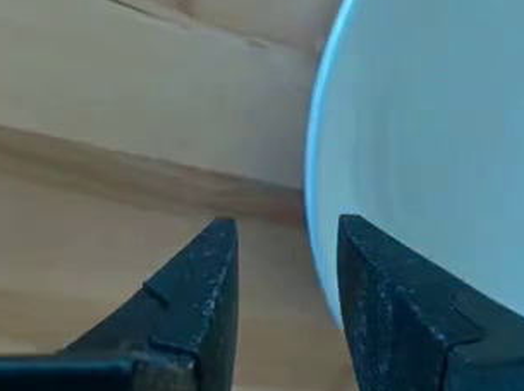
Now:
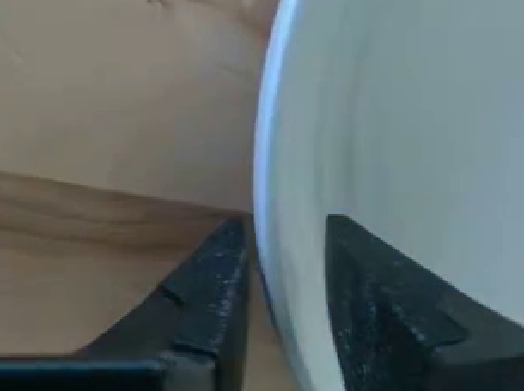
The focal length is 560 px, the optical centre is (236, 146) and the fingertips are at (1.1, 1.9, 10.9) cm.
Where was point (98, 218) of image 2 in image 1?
[210, 192]
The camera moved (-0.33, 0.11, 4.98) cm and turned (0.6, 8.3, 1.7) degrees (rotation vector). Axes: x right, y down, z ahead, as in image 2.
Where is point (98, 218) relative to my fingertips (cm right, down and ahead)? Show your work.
Match in image 1: (210, 192)
Lens distortion: small
Corrected for the turn = (210, 192) rotated by (-0.6, -8.3, -1.7) degrees = (129, 201)
Shift in x = 129 - 98 = 31 px
Pixels from centre = 129 - 236 = -107 px
Depth = (focal length * move right - pixels from centre * move ahead) / shift = (560 * (-0.33) - (-107) * 4.98) / 31 = (-184.8 - (-532.86)) / 31 = 348.06 / 31 = 11.2 cm
Right of the camera = (x - centre x) * depth / focal length = (98 - 236) * 11.2 / 560 = -2.8 cm
Down from the camera = (y - centre y) * depth / focal length = (218 - 146) * 11.2 / 560 = 1.4 cm
From the fingertips = (right, down, depth) - fingertips = (-2.8, 1.4, 11.2) - (1.1, 1.9, 10.9) = (-3.9, -0.5, 0.3) cm
Between the fingers? maybe
